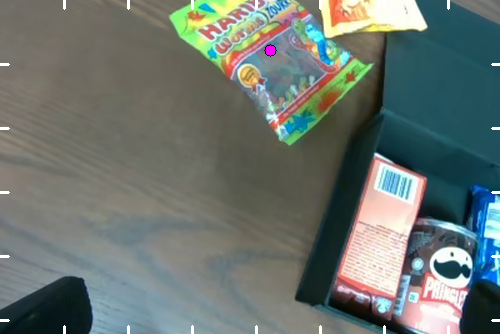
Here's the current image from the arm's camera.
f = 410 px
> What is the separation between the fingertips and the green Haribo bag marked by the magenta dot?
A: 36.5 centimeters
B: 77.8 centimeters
A: 36.5 centimeters
